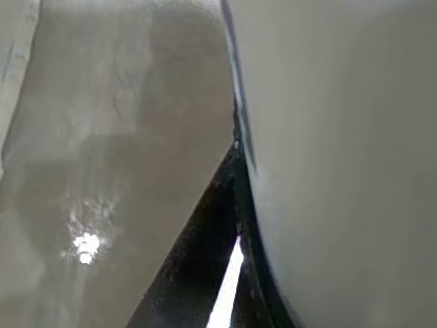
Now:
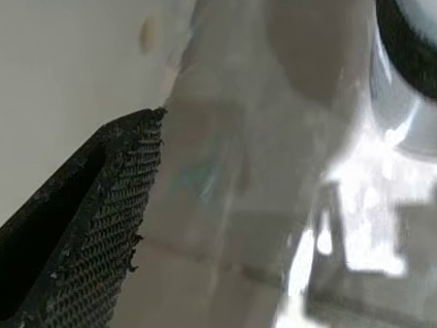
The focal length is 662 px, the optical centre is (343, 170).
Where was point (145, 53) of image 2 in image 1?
out of view
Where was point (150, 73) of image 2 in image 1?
out of view
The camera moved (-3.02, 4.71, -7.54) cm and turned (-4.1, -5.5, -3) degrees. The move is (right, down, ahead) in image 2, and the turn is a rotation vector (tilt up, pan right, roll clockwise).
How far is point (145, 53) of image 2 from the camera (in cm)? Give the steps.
Match in image 1: out of view, so can't triangulate
Depth ≈ 32.0 cm
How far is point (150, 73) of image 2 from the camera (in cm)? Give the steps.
Match in image 1: out of view, so can't triangulate
Depth ≈ 32.9 cm
